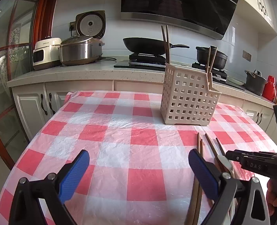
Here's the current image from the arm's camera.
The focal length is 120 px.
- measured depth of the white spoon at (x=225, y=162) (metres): 0.166
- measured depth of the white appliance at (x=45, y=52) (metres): 0.566
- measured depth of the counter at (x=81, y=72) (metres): 0.440
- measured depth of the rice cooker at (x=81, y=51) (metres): 0.587
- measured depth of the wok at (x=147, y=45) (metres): 0.577
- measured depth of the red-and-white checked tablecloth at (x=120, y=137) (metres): 0.250
